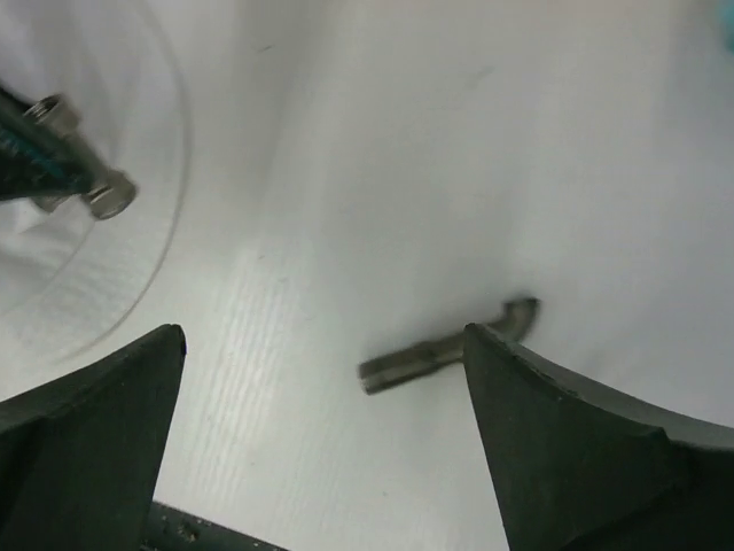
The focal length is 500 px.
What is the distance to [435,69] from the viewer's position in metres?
0.304

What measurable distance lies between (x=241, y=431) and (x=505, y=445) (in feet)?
0.747

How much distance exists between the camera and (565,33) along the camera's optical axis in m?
0.296

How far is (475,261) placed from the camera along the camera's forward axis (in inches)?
11.62

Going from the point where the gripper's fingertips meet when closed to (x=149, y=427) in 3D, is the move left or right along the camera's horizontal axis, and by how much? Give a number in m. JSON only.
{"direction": "left", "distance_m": 0.039}

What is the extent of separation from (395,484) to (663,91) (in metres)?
0.270

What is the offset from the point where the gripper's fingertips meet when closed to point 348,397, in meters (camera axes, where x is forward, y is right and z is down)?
(0.151, 0.002, 0.057)

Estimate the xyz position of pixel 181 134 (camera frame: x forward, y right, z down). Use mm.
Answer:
(320, -123, -93)

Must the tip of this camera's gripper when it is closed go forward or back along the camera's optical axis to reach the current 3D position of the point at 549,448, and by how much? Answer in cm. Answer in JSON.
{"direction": "back", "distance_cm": 5.4}

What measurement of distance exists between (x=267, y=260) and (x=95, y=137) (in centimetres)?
14.0

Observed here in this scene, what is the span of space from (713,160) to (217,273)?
292 mm

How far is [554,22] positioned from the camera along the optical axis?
297 mm

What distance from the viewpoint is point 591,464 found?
0.266ft

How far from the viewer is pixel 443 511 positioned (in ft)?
0.951

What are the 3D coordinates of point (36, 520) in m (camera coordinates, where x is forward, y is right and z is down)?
(0.070, -0.050, 0.037)

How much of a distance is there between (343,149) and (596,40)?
0.157 meters

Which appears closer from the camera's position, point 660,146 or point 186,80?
point 660,146

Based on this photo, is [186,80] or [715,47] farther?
[186,80]

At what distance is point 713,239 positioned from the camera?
281 mm

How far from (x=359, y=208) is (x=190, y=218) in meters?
0.112

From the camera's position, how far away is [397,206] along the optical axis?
0.302 metres

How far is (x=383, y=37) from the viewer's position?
309mm

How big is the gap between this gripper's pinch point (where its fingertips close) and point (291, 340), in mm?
162

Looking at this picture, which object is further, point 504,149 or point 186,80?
point 186,80

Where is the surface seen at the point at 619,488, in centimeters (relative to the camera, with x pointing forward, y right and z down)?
(7.3, 3.6, 3.0)
